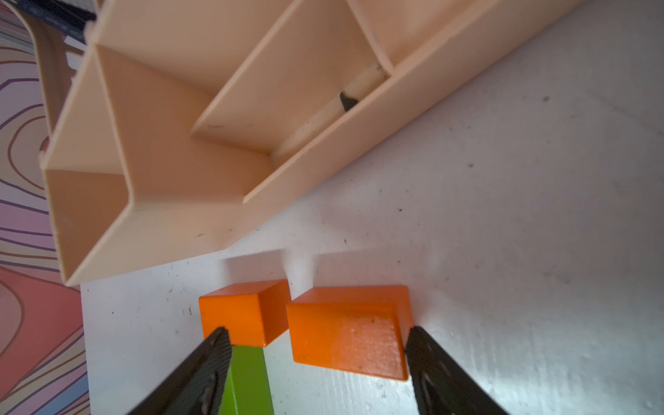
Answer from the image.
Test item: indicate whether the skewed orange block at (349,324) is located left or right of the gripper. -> right
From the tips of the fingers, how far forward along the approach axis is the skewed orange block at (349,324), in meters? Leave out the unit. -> 0.013
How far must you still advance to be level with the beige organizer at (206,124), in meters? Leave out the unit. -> 0.042
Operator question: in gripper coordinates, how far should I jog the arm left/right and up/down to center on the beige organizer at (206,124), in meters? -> left: 0.051, then up: 0.073
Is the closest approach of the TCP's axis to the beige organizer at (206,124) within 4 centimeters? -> no
